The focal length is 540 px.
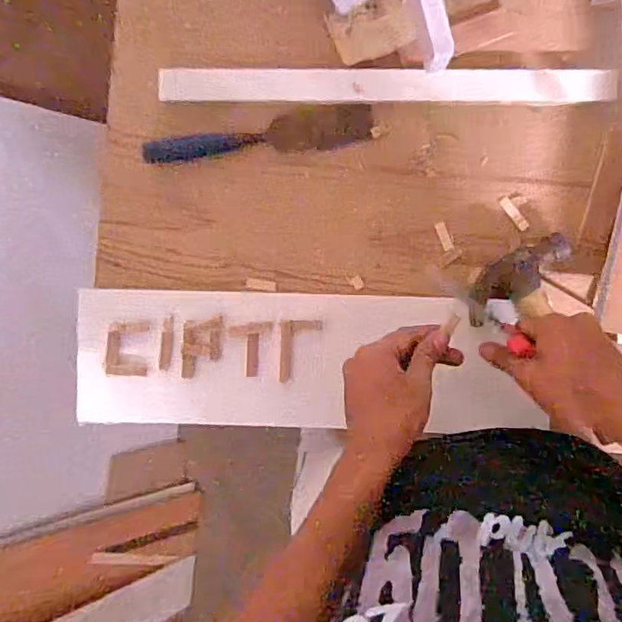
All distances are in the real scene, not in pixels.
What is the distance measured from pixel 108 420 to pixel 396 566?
0.371 metres

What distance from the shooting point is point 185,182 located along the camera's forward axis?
1.973 feet

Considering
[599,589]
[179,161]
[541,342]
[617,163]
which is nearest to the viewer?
[599,589]

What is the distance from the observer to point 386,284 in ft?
1.941

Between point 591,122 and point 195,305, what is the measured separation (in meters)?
0.464

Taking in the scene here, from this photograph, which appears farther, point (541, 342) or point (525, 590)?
point (541, 342)

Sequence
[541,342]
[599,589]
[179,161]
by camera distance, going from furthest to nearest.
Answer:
[179,161] → [541,342] → [599,589]

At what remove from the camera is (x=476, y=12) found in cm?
54.7

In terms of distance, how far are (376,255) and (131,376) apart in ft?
0.981

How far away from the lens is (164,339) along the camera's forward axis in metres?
0.611

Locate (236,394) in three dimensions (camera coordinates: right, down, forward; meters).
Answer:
(-0.080, 0.089, 0.605)

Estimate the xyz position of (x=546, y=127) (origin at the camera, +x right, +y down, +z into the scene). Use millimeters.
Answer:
(249, -195, 539)

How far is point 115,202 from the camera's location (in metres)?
0.606

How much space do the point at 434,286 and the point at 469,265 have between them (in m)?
0.044

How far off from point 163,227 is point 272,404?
0.767ft

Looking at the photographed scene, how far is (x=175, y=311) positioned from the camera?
60.8 centimetres

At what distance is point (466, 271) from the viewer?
1.881 feet

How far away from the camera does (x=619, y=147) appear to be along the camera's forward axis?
0.521 m

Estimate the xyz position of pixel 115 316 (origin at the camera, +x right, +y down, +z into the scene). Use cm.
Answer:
(-21.2, 0.3, 60.6)

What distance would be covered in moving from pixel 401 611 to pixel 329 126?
0.449m

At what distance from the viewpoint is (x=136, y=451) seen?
0.605 metres

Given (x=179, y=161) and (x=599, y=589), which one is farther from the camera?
(x=179, y=161)

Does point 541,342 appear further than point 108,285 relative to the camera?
No
